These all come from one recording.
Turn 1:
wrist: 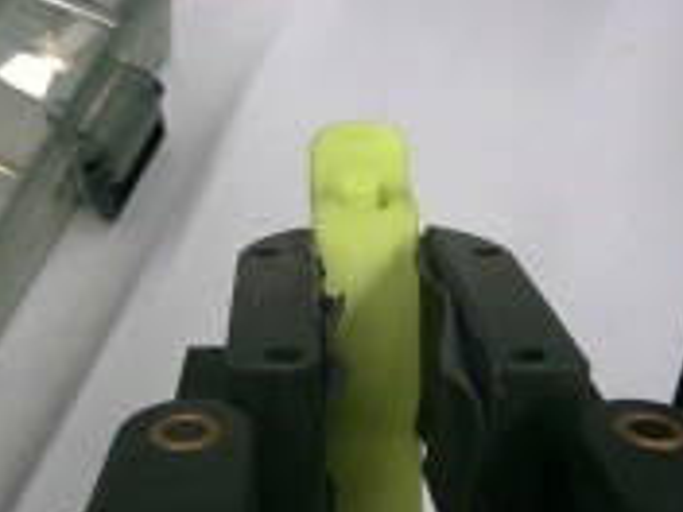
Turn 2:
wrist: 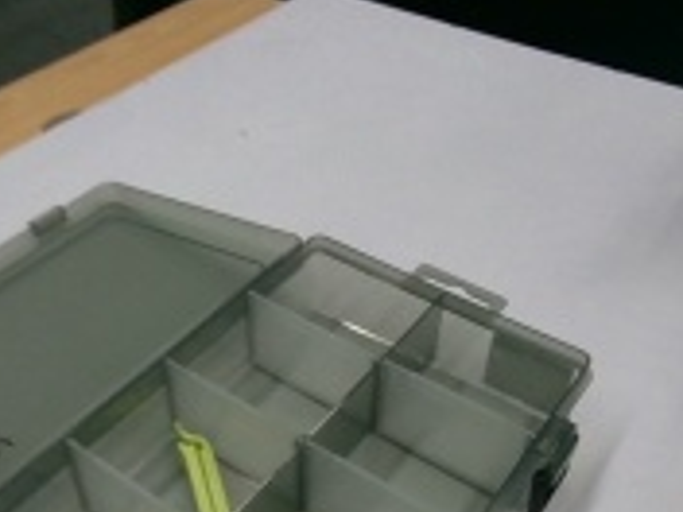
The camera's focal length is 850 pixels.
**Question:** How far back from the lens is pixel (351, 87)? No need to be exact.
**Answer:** Looking through the camera, pixel (351, 87) is about 58 cm away.

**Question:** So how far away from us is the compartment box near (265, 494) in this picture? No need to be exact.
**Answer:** The compartment box near (265, 494) sits 27 cm from the camera.

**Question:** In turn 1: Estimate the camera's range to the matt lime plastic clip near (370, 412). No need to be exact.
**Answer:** From the lens, the matt lime plastic clip near (370, 412) is about 10 cm away.

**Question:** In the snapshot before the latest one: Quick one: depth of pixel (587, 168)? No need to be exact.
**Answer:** Looking through the camera, pixel (587, 168) is about 23 cm away.

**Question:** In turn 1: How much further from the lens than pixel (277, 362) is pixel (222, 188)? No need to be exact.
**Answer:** Pixel (222, 188) is more remote from the camera than pixel (277, 362) by 13 cm.

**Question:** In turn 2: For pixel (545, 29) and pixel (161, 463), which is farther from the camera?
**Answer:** Of the pair pixel (545, 29) and pixel (161, 463), the one farther out is pixel (545, 29).

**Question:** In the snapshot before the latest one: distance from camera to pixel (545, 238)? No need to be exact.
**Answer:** The estimated depth of pixel (545, 238) from the camera is 22 cm.

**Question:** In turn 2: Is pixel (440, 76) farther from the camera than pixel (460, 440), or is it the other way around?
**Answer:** Seen from the camera, of pixel (440, 76) and pixel (460, 440) the further one is pixel (440, 76).

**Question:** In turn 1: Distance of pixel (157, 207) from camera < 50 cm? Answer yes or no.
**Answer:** Yes

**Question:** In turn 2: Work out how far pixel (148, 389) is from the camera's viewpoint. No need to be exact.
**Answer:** Along the camera's viewing axis, pixel (148, 389) is 31 cm out.

